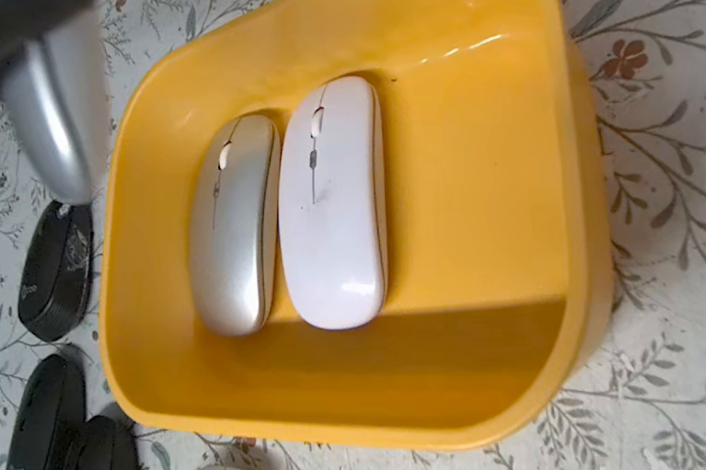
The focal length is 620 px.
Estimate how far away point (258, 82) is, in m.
0.320
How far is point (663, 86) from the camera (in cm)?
23.3
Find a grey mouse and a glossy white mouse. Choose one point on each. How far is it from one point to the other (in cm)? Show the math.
Grey mouse: pixel (233, 231), depth ≈ 32.1 cm
Glossy white mouse: pixel (331, 169), depth ≈ 28.7 cm
Offset in the image plane ≈ 6.2 cm
Depth offset = 32.1 - 28.7 = 3.4 cm
Total distance = sqrt(offset in the image plane^2 + depth offset^2) = sqrt(6.2^2 + 3.4^2) = 7.1 cm
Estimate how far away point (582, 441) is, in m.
0.228
